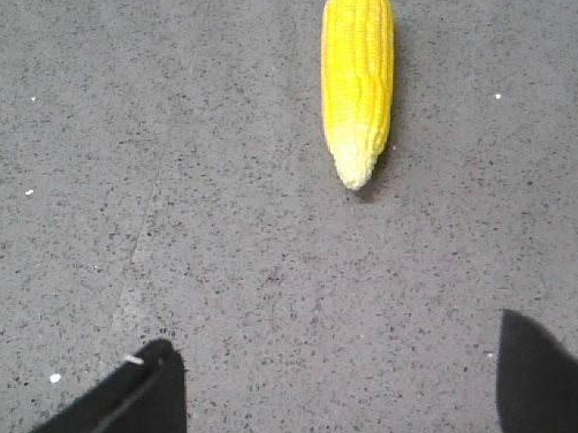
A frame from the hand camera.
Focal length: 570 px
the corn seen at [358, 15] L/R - right
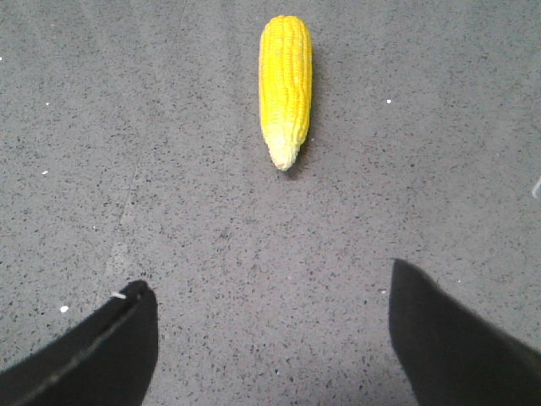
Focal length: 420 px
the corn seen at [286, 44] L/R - right
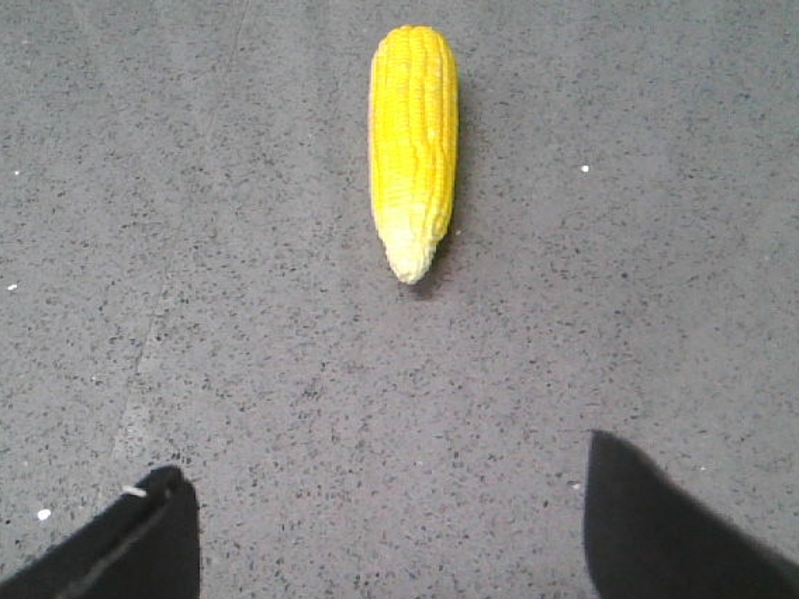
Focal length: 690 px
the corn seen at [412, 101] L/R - right
